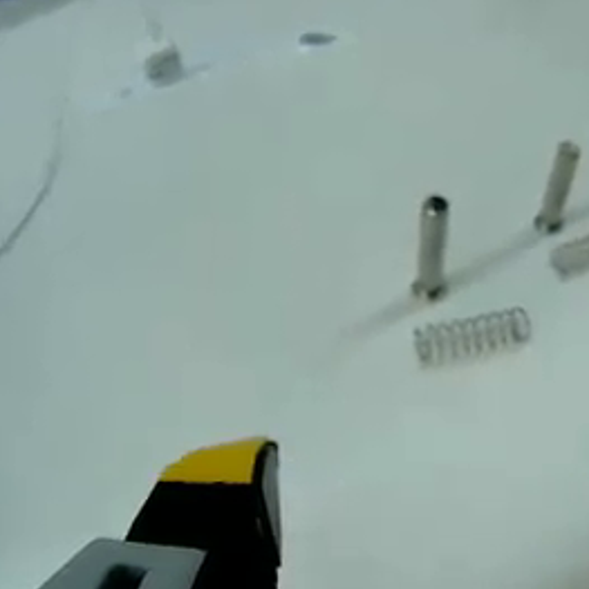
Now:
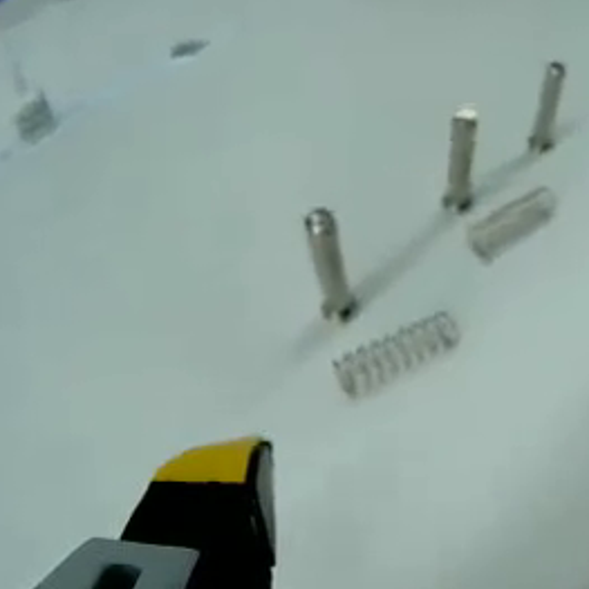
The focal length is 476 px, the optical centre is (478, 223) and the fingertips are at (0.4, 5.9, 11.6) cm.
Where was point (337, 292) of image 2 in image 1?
[430, 273]
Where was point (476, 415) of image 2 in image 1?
[530, 403]
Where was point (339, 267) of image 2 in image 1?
[439, 251]
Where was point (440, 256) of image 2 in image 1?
[524, 265]
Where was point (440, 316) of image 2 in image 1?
[516, 311]
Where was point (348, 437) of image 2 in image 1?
[414, 402]
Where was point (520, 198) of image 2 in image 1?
out of view
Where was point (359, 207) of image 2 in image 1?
[460, 209]
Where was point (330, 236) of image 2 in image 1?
[440, 222]
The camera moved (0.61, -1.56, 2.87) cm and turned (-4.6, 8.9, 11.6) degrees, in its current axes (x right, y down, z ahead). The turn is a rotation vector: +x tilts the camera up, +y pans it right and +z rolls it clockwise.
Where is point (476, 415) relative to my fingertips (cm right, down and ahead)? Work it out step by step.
Match in image 1: (530, 403)
Lens distortion: small
Corrected for the turn = (530, 403) rotated by (4.6, -8.9, -11.6) degrees = (486, 353)
Disparity in y = 353 - 415 = -62 px
Pixels from centre = 353 - 223 = 130 px
Depth = (focal length * move down - pixels from centre * move ahead) / disparity = (476 * (-1.56) - 130 * 2.87) / (-62) = (-742.56 - 373.1) / (-62) = -1115.66 / (-62) = 18.0 cm
Right of the camera ~ -0.1 cm
Down from the camera ~ 7.7 cm
From the fingertips = (right, down, depth) - fingertips = (-0.1, 7.7, 18.0) - (0.4, 5.9, 11.6) = (-0.5, 1.8, 6.4) cm
Between the fingers? no
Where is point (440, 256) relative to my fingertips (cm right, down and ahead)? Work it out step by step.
Match in image 1: (524, 265)
Lens distortion: small
Corrected for the turn = (524, 265) rotated by (4.6, -8.9, -11.6) degrees = (454, 224)
Disparity in y = 224 - 256 = -32 px
Pixels from centre = 224 - 223 = 1 px
Depth = (focal length * move down - pixels from centre * move ahead) / disparity = (476 * (-1.56) - 1 * 2.87) / (-32) = (-742.56 - 2.87) / (-32) = -745.43 / (-32) = 23.3 cm
Right of the camera = (x - centre x) * depth / focal length = (440 - 478) * 23.3 / 476 = -1.9 cm
Down from the camera = (y - centre y) * depth / focal length = (256 - 223) * 23.3 / 476 = 1.6 cm
From the fingertips = (right, down, depth) - fingertips = (-1.9, 1.6, 23.3) - (0.4, 5.9, 11.6) = (-2.3, -4.3, 11.7) cm
Between the fingers? no
